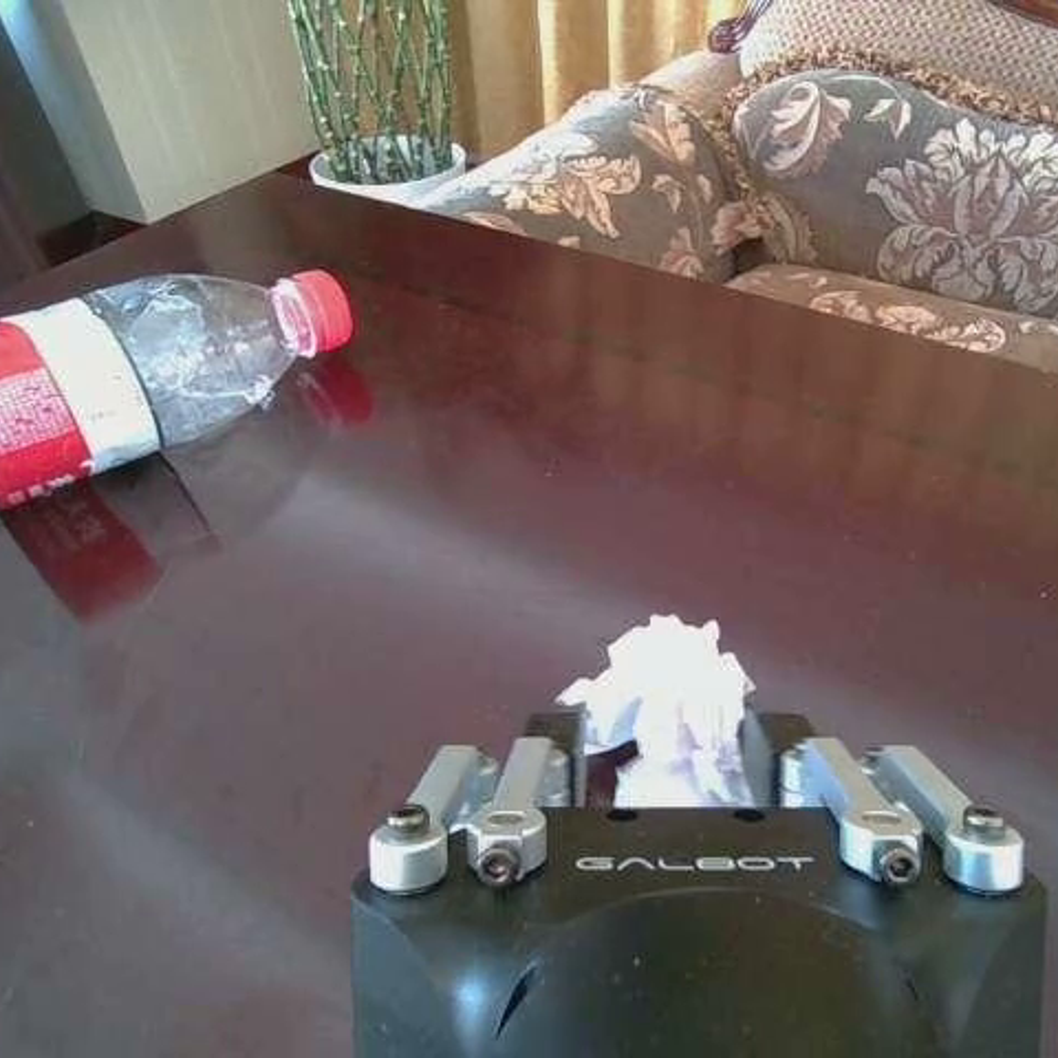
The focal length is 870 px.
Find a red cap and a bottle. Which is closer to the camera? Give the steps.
Red cap: at (320, 296), depth ≈ 34.9 cm
Bottle: at (76, 386), depth ≈ 28.5 cm
Comparison: 28.5 < 34.9
Closer to the camera: bottle
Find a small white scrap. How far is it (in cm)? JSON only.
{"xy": [668, 693], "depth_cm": 23.3}
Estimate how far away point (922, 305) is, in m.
1.174
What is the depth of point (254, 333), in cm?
33.1
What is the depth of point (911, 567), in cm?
28.0
